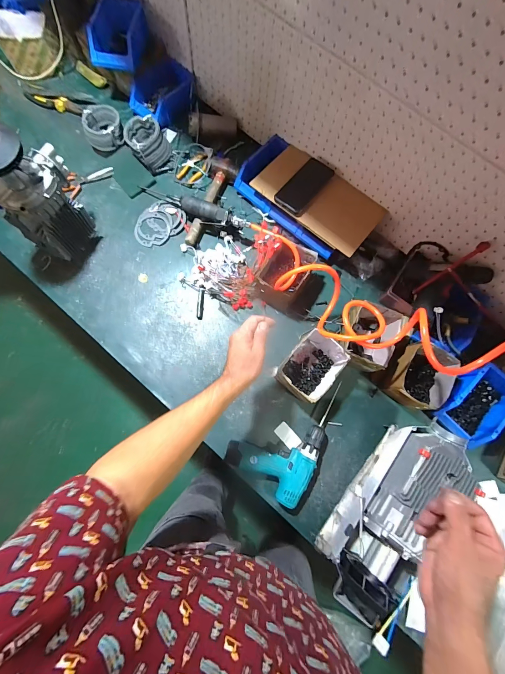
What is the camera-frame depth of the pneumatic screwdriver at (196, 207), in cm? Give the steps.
Opposite edges: (142, 189), (249, 227)
Actual size across the view: about 30.8 cm
Size in the image = sqrt((249 - 142)^2 + (227 - 189)^2) = 114 px
Focal length: about 290 px
Distance = focal length * actual size / size in the image = 290 * 30.8 / 114 = 78.4 cm
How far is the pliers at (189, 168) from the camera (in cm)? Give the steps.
Opposite edges: (178, 181), (205, 154)
Actual size across the view: about 11.1 cm
Size in the image = sqrt((205 - 178)^2 + (181 - 154)^2) = 38 px
Distance = focal length * actual size / size in the image = 290 * 11.1 / 38 = 84.7 cm
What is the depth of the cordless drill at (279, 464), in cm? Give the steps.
Opposite edges: (340, 382), (275, 499)
Actual size across the view: about 31.4 cm
Size in the image = sqrt((340 - 275)^2 + (499 - 382)^2) = 134 px
Distance = focal length * actual size / size in the image = 290 * 31.4 / 134 = 68.0 cm
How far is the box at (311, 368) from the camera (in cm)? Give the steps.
Opposite edges: (337, 341), (294, 396)
Actual size across the view: about 16.6 cm
Size in the image = sqrt((337 - 294)^2 + (396 - 341)^2) = 70 px
Distance = focal length * actual size / size in the image = 290 * 16.6 / 70 = 68.8 cm
